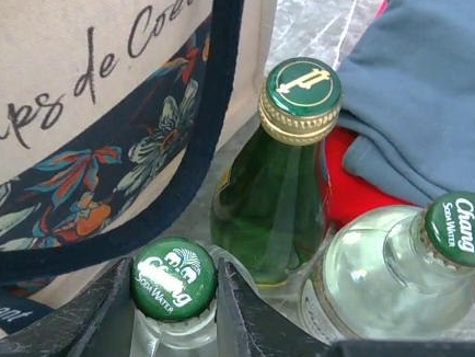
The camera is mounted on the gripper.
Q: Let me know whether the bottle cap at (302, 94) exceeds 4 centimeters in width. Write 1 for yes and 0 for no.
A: 0
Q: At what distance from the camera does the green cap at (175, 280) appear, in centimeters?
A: 12.7 centimeters
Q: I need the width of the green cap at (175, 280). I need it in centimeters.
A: 2.4 centimeters
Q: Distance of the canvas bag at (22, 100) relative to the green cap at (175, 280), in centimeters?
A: 8.1 centimeters
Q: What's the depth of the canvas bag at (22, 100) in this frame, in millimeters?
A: 146 millimeters
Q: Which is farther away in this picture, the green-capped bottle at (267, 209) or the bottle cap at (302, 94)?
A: The green-capped bottle
